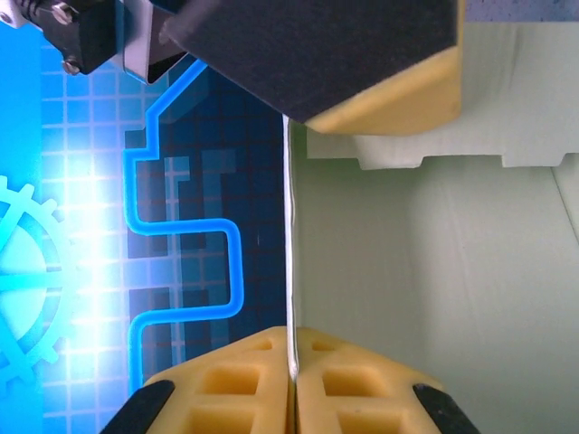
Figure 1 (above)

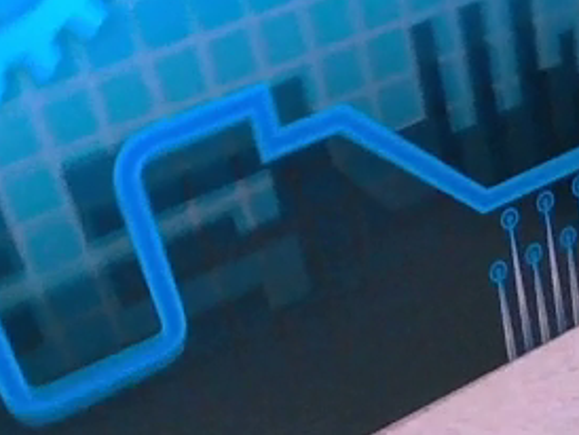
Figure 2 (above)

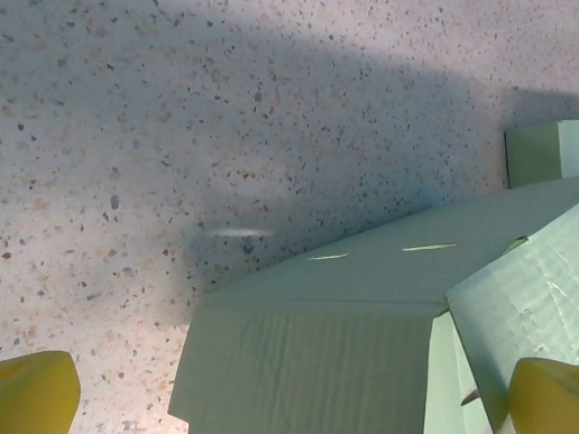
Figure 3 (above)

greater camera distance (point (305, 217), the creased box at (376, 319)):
point (305, 217)
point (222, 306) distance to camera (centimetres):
15.6
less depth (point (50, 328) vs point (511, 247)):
point (511, 247)
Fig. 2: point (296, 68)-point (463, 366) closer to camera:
point (296, 68)
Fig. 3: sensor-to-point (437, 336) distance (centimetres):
9.6
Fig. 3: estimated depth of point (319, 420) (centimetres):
10.8
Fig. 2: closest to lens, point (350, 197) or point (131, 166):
point (131, 166)
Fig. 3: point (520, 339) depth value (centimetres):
11.2
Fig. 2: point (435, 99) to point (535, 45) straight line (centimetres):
9.5
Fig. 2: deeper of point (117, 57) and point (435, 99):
point (435, 99)
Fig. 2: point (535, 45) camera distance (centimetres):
65.3
